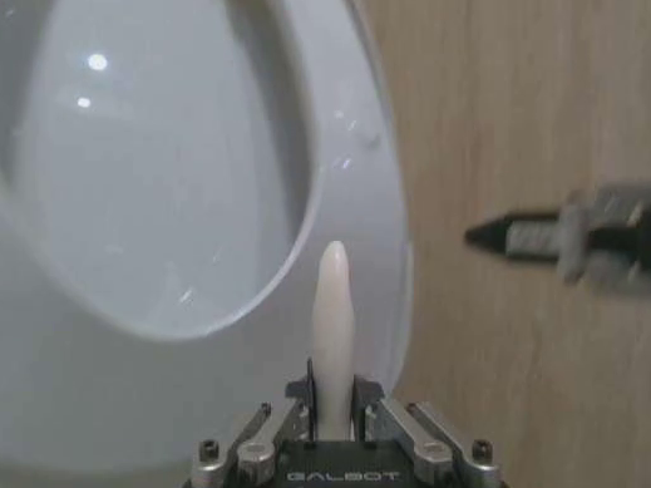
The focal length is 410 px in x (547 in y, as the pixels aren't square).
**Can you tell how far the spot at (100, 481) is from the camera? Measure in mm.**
~202 millimeters

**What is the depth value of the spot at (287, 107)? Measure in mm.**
~369 millimeters

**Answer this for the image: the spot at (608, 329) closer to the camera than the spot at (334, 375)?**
no

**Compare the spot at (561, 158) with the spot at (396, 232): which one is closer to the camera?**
the spot at (396, 232)

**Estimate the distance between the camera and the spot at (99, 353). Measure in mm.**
~203 millimeters

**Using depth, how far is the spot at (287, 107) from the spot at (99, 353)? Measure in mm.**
~228 millimeters

